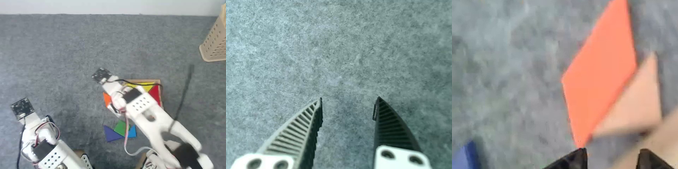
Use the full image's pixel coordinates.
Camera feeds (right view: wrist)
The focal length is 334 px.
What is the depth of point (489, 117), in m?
0.166
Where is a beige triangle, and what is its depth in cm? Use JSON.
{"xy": [632, 107], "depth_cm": 16.1}
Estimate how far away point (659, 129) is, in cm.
17.1
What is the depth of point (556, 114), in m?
0.167
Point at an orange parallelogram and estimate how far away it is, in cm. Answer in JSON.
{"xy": [601, 70], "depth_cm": 15.6}
